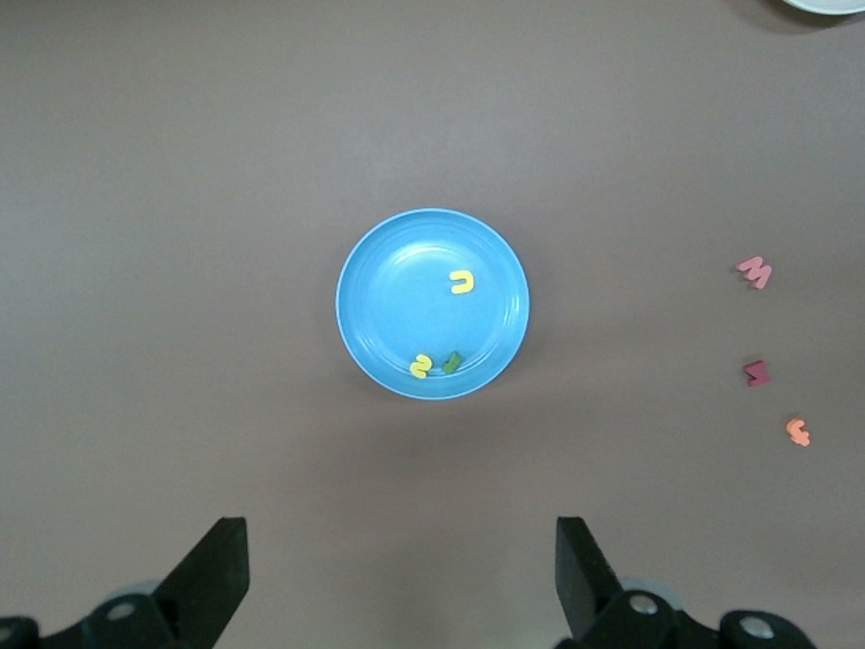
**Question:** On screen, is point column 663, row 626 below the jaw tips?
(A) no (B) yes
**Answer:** B

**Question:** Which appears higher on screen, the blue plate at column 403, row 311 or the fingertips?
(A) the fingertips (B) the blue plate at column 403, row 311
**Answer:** B

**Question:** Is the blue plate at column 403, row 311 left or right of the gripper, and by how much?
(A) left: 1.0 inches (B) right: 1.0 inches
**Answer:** A

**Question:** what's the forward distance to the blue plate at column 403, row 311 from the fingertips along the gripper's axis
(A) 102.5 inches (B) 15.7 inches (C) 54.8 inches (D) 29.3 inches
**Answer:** B

